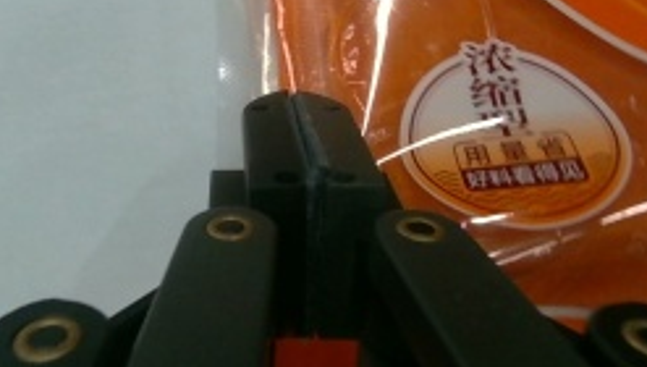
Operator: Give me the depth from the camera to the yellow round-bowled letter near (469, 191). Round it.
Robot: no yellow round-bowled letter in this image
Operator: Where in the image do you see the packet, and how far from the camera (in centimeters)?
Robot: (548, 40), 10 centimetres
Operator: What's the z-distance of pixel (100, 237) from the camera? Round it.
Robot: approximately 11 centimetres
